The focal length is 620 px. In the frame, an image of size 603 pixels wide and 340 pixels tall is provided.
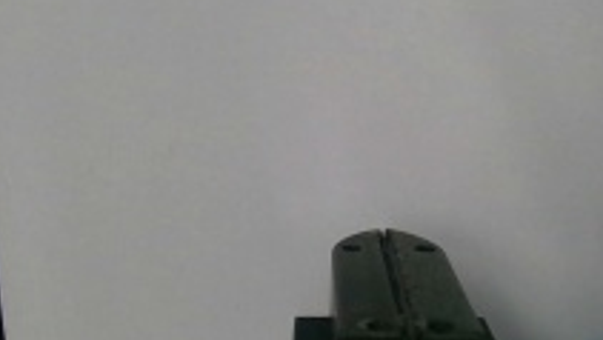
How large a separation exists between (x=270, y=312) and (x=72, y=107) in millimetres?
69

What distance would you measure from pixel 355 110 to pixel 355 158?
0.42 inches

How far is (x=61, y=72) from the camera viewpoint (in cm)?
15.2

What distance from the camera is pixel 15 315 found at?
0.134m

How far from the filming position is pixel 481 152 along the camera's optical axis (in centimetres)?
12.2

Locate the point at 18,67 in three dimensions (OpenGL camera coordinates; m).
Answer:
(-0.068, 0.024, -0.155)

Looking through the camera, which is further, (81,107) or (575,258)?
(81,107)

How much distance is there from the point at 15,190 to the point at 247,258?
5.9cm

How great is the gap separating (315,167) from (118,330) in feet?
0.174

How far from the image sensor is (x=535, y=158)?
12.0 centimetres

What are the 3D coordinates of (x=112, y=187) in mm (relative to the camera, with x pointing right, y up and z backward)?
(-41, -4, -139)

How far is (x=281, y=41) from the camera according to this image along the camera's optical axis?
0.141 metres

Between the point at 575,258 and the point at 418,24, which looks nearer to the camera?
the point at 575,258

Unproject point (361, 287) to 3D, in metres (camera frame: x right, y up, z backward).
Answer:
(0.008, -0.016, -0.083)

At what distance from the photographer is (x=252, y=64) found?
0.461ft

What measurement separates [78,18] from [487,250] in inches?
4.33

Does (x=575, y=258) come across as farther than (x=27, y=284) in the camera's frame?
No

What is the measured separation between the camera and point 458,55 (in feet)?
0.427

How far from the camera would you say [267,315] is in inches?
4.78

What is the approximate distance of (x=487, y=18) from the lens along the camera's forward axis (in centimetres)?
13.2

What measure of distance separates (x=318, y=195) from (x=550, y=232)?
0.045 meters
